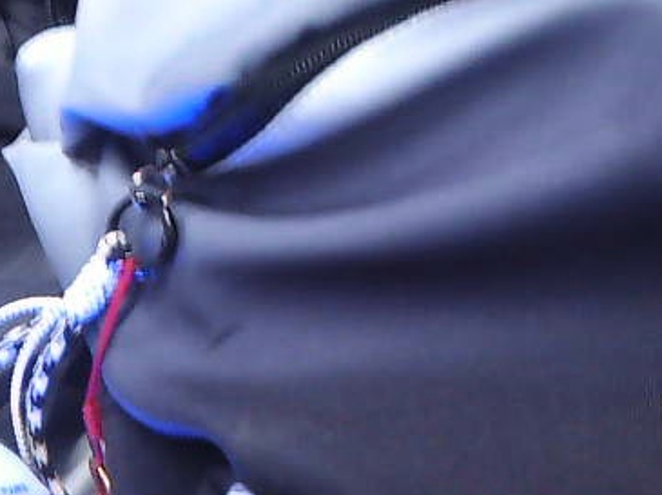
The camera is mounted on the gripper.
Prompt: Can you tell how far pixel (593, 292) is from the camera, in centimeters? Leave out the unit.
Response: 17.8

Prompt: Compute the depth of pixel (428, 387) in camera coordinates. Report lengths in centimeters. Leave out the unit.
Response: 18.5

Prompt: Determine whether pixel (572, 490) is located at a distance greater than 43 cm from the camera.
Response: No.

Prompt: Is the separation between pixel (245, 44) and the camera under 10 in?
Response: Yes.

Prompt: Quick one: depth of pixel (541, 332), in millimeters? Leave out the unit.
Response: 180

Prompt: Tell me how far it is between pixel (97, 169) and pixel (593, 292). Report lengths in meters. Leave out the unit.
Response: 0.153

